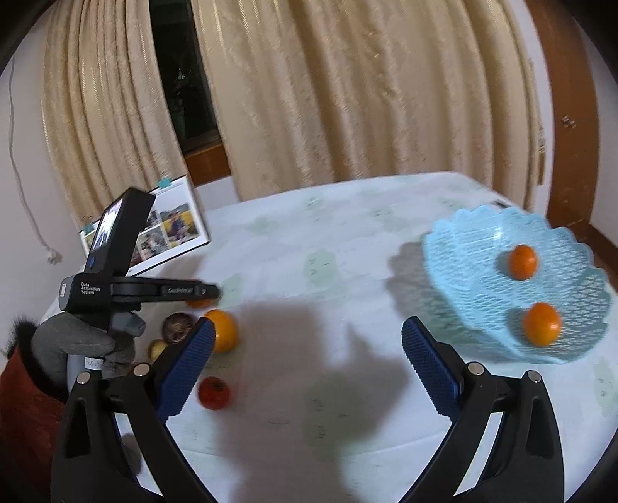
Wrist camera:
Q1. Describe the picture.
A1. A gloved hand holds a black gripper device near small round produce on a pale tablecloth, with a light blue bowl on the right and beige curtains behind.

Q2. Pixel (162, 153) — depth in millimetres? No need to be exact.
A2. Somewhere near 589 millimetres.

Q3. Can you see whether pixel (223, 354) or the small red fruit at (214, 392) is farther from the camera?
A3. Pixel (223, 354), by depth.

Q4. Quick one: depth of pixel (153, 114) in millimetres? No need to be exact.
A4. Roughly 523 millimetres.

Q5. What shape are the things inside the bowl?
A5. They are roughly round, like balls.

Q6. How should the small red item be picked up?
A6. Grip it gently around its sides so it isn't squashed.

